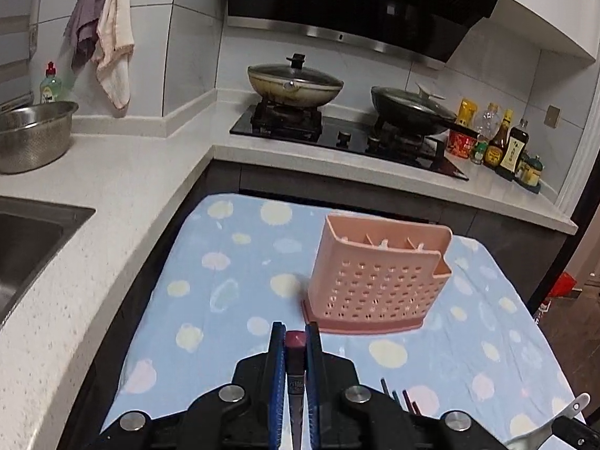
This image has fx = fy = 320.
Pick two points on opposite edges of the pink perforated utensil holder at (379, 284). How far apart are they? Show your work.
Real span ~ 16.0 cm
Edge pixels: (370, 334), (387, 218)
Span in pixels = sqrt((387 - 370)**2 + (334 - 218)**2) = 117 px
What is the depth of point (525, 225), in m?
0.909
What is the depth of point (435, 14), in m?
0.865
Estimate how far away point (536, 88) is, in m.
1.095
